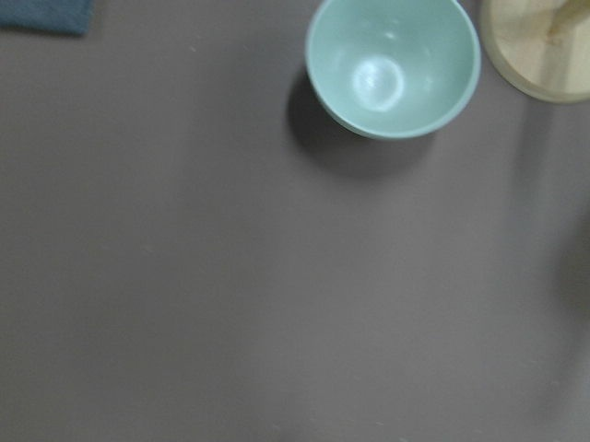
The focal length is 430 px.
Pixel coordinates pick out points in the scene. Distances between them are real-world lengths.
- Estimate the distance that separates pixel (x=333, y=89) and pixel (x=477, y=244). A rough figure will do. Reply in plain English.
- I get 18 centimeters.
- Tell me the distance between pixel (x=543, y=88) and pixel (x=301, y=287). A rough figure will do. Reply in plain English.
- Around 28 centimeters.
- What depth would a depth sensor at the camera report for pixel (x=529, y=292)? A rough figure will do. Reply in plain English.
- That's 37 centimeters.
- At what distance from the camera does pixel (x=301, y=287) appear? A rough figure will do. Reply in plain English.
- Pixel (x=301, y=287) sits about 36 centimeters away.
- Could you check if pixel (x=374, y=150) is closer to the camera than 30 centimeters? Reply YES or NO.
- NO.
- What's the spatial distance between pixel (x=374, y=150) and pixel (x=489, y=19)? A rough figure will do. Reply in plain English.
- Straight line: 16 centimeters.
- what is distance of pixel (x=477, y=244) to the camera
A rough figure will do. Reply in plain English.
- I'd say 37 centimeters.
